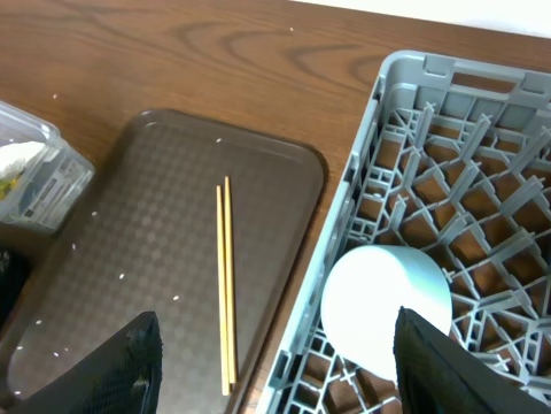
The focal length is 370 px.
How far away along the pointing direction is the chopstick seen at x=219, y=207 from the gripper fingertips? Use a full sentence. The chopstick seen at x=219, y=207 lies ahead of the gripper tips, along the gripper axis, by 13.9 in.
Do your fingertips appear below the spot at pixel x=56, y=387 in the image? No.
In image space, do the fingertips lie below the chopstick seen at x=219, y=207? Yes.
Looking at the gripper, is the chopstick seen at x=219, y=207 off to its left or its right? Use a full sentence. Relative to my fingers, the chopstick seen at x=219, y=207 is on my left.
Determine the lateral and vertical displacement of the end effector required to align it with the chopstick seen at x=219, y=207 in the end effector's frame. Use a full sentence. To line the gripper up with the chopstick seen at x=219, y=207 in its own frame, it should move 3.1 in to the left and 5.0 in down.
